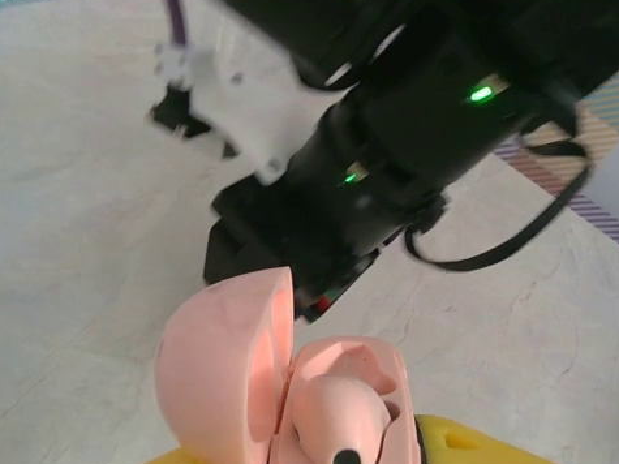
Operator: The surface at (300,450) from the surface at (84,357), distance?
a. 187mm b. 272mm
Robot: b. 272mm
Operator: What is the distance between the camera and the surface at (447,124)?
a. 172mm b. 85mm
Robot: a. 172mm
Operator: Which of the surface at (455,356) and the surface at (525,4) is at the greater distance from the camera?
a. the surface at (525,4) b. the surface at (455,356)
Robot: b. the surface at (455,356)
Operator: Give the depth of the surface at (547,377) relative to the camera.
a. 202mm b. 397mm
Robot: b. 397mm
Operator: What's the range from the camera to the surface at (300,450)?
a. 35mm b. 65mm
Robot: b. 65mm
